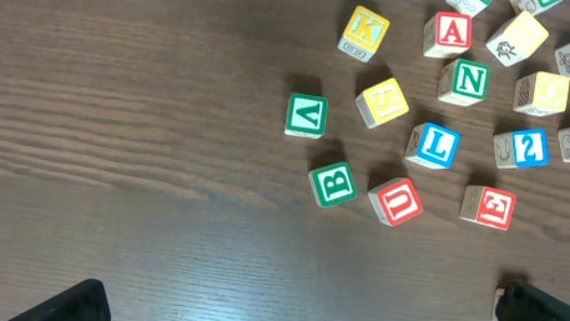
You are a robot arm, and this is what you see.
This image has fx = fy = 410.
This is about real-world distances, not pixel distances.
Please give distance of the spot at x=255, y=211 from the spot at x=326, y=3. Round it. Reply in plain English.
Estimated: 8 inches.
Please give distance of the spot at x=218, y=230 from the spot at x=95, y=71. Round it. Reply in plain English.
Estimated: 7 inches.
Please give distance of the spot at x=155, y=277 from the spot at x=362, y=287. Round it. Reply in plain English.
Estimated: 7 inches.
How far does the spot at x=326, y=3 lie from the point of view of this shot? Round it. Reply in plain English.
Its depth is about 14 inches.
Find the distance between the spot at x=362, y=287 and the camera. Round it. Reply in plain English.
The depth is 14 inches.
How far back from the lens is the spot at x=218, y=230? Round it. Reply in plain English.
It's roughly 14 inches from the lens.
